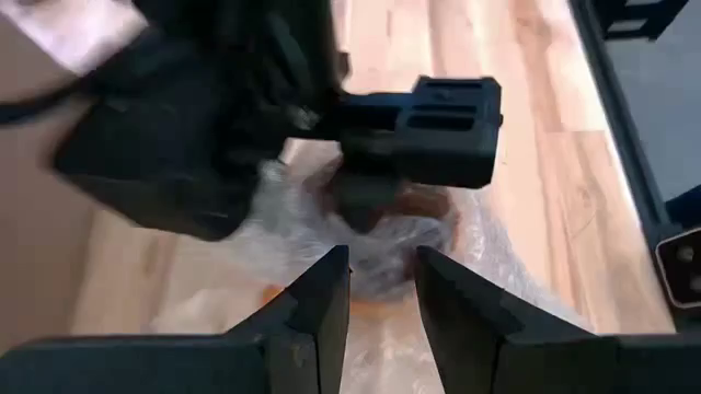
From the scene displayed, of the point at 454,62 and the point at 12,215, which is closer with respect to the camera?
the point at 12,215

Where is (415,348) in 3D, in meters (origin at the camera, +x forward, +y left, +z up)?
(0.245, -0.043, -0.103)

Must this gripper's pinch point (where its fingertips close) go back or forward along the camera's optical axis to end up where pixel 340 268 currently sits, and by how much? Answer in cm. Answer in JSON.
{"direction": "back", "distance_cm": 2.3}

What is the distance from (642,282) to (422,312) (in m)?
0.239

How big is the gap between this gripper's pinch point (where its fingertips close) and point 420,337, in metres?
0.163

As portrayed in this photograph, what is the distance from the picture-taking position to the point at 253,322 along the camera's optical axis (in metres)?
0.061

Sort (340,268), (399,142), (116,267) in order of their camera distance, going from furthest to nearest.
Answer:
(116,267)
(399,142)
(340,268)

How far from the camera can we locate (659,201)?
268 millimetres

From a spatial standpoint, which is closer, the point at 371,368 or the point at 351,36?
the point at 371,368

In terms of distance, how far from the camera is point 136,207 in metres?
0.106

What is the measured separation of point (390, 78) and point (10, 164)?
0.306 metres

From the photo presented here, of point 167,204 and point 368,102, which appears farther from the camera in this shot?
point 368,102

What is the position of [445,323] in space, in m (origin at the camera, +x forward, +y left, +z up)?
(0.081, -0.021, -0.028)

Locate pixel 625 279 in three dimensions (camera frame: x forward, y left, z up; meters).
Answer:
(0.249, -0.194, -0.056)

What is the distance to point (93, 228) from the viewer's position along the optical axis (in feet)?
0.977

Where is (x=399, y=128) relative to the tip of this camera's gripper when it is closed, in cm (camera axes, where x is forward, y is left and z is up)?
(1.5, -0.6, 4.4)

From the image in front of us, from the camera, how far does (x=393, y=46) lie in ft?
1.198

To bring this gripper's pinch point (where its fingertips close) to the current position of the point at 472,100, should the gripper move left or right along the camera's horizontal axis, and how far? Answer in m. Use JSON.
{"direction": "right", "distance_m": 0.031}

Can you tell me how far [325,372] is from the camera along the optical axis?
6.5cm

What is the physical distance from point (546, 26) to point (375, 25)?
0.175m

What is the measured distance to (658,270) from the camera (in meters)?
0.248

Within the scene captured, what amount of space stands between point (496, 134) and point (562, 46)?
12.09 inches

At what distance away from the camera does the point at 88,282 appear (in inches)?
11.33

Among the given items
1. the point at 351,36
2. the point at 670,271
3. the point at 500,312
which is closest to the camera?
the point at 500,312

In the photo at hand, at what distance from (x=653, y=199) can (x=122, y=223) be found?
1.432 ft

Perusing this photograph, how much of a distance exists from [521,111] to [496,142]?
9.35 inches

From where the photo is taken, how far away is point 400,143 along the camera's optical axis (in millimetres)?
121
